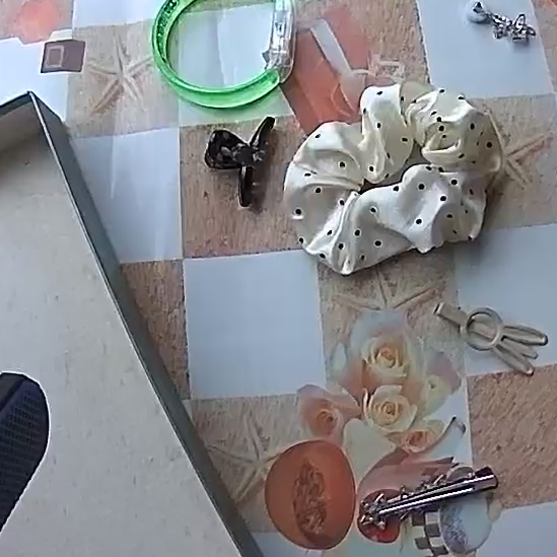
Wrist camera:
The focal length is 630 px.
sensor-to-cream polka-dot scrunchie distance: 11 inches
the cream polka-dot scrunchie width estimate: 4 inches
